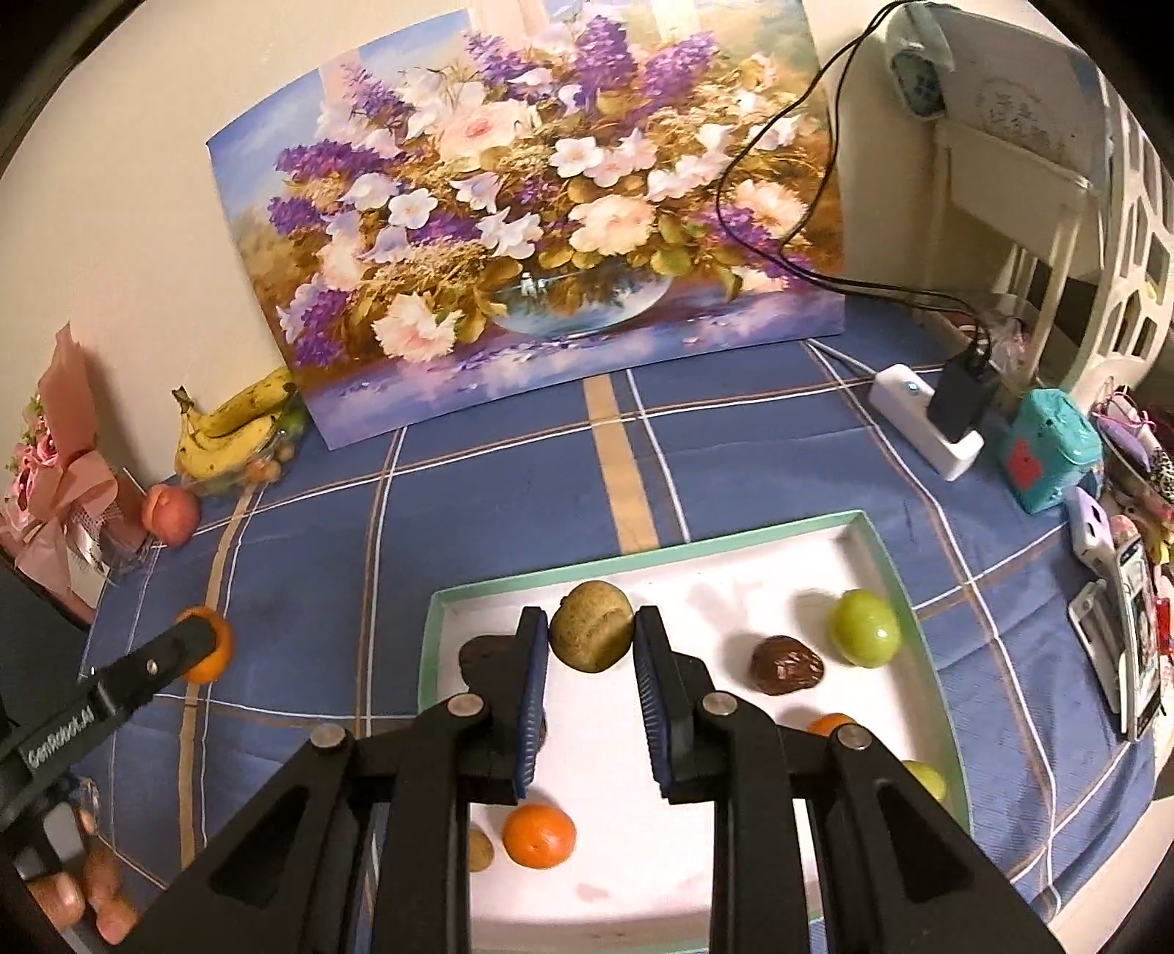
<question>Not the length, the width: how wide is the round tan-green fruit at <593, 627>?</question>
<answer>about 2.2 centimeters</answer>
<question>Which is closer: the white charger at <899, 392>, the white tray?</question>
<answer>the white tray</answer>
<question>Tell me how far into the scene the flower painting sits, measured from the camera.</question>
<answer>about 31.9 centimeters</answer>
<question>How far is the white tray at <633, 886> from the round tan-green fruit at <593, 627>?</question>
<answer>about 18.6 centimeters</answer>
